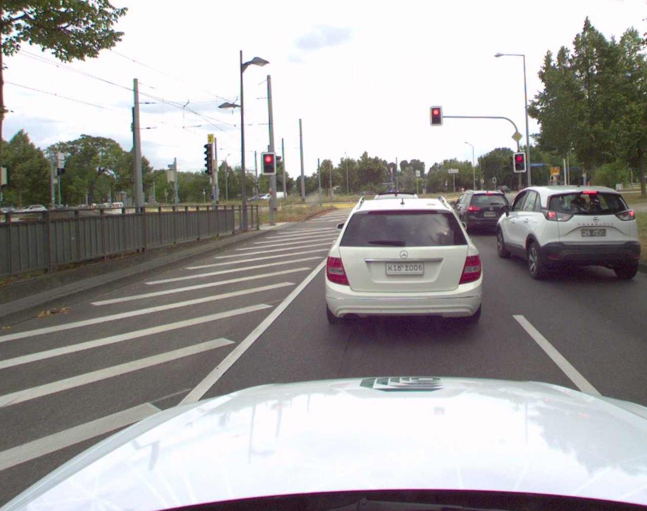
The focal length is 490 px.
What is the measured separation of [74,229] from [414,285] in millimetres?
6380

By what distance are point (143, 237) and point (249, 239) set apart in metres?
5.01

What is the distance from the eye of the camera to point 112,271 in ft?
31.5

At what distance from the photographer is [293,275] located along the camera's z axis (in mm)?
9198

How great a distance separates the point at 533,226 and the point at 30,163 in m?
81.4

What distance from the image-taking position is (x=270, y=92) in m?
30.5

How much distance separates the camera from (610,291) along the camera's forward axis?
687 centimetres

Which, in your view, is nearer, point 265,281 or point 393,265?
point 393,265

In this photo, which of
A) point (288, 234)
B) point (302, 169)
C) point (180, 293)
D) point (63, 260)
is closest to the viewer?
point (180, 293)

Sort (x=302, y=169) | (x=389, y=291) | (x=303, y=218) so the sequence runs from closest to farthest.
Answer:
(x=389, y=291)
(x=303, y=218)
(x=302, y=169)

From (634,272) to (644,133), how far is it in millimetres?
31451

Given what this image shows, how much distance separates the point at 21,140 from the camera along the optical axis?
76271 millimetres

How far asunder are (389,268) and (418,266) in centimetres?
30

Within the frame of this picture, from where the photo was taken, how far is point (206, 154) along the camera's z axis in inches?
866

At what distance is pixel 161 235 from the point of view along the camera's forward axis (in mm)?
11666

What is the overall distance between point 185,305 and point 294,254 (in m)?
5.28

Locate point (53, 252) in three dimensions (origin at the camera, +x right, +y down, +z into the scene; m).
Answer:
(-4.10, -0.10, 8.39)

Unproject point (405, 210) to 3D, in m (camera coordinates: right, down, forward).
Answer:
(0.90, -0.47, 5.15)

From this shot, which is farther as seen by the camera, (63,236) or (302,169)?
(302,169)

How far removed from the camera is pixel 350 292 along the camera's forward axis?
16.3ft

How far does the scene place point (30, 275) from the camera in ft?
26.3

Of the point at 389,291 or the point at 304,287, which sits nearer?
the point at 389,291

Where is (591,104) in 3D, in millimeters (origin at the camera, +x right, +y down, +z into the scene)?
(17654, -9717, 29267)
